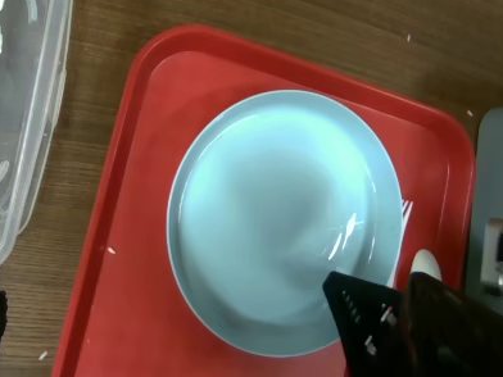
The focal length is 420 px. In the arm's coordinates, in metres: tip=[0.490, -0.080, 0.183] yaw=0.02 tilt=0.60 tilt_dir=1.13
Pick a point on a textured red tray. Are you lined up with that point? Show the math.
Textured red tray: pixel (135, 334)
Going straight down, the gripper lands at: (118, 217)
Offset right in the picture ≈ 0.012 m
Offset up in the picture ≈ -0.077 m
Picture right, in the arm's axes = (cos(yaw), sin(yaw)) = (cos(0.02), sin(0.02)) = (1.000, 0.020)
Picture up, in the arm's axes = (-sin(yaw), cos(yaw)) = (-0.020, 1.000)
Move = offset right × picture right + offset up × picture up = 0.012 × (1.000, 0.020) + (-0.077) × (-0.020, 1.000) = (0.014, -0.077) m
New position = tip + move = (0.490, -0.080) + (0.014, -0.077) = (0.504, -0.157) m
Length of the move = √(0.014² + (-0.077)²) = 0.078 m
Lined up (within 0.02 m)? 0.078 ≥ 0.02, so no
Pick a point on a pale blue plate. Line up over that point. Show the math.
Pale blue plate: pixel (286, 201)
Going straight down, the gripper lands at: (118, 217)
Offset right in the picture ≈ 0.121 m
Offset up in the picture ≈ 0.010 m
Picture right, in the arm's axes = (cos(yaw), sin(yaw)) = (cos(0.02), sin(0.02)) = (1.000, 0.020)
Picture up, in the arm's axes = (-sin(yaw), cos(yaw)) = (-0.020, 1.000)
Move = offset right × picture right + offset up × picture up = 0.121 × (1.000, 0.020) + 0.010 × (-0.020, 1.000) = (0.121, 0.012) m
New position = tip + move = (0.490, -0.080) + (0.121, 0.012) = (0.611, -0.068) m
Length of the move = √(0.121² + 0.012²) = 0.122 m
Lined up before the move (within 0.02 m)? 0.122 ≥ 0.02, so no
